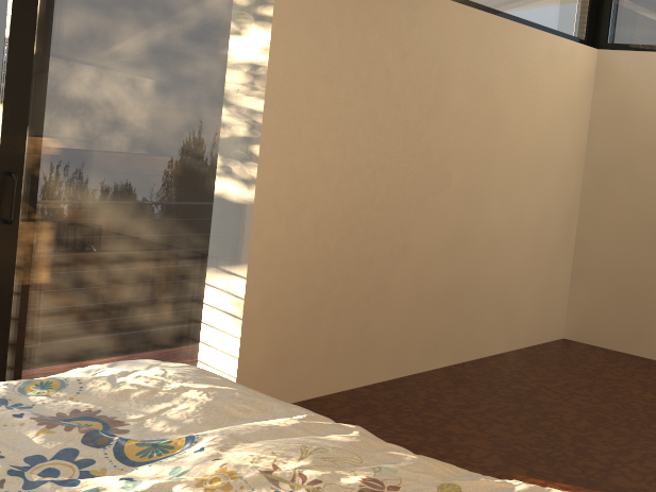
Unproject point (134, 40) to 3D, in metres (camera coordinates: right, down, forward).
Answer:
(-0.68, -0.74, 3.47)

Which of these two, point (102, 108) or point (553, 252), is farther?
point (553, 252)

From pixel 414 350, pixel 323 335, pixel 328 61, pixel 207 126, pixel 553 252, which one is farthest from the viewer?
pixel 553 252

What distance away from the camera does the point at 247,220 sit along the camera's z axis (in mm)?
4008

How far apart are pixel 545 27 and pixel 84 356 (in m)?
3.53

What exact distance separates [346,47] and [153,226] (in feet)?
4.04

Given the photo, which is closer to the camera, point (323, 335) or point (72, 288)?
point (72, 288)

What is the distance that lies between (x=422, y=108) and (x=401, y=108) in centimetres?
18

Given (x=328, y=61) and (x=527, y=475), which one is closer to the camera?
(x=527, y=475)

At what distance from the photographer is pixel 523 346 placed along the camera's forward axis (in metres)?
5.90

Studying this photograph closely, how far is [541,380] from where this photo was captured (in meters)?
5.10

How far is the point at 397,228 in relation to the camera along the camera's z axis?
473 cm

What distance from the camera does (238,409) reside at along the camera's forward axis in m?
2.24

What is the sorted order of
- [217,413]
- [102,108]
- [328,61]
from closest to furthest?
1. [217,413]
2. [102,108]
3. [328,61]

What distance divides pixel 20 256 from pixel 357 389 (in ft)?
6.25

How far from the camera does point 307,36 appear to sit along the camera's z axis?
4049mm

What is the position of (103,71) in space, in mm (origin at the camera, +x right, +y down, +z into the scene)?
(-773, -610, 3397)

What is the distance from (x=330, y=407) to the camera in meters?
4.33

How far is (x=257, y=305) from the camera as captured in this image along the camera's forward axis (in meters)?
4.10

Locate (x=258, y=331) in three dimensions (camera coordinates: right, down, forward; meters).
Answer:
(-0.29, 0.36, 4.12)

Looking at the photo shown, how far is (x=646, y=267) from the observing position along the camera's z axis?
5878mm

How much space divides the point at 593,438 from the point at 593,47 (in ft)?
10.0

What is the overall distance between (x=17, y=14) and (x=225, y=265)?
1299 mm
